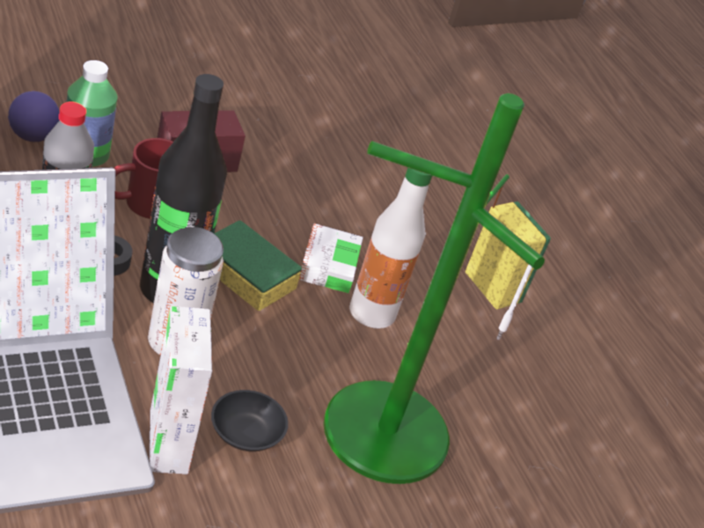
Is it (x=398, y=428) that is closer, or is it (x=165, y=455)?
(x=165, y=455)

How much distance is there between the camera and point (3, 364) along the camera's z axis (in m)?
1.352

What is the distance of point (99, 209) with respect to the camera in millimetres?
1365

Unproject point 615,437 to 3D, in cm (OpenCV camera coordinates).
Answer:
(31.7, 20.9, 150.6)

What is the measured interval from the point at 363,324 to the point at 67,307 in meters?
0.369

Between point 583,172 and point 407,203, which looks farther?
point 583,172

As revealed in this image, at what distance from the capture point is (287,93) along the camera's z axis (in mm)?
1892

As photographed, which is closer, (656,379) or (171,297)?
(171,297)

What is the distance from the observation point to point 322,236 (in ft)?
5.299

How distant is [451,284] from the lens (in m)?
1.259

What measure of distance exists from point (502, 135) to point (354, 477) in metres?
0.439

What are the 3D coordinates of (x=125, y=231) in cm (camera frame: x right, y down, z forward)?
(-28.5, -4.2, 157.7)

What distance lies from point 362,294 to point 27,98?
511mm

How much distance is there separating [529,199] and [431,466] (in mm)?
577

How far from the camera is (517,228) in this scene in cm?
130.7

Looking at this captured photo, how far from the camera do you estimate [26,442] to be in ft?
4.214

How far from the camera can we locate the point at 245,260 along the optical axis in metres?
1.533
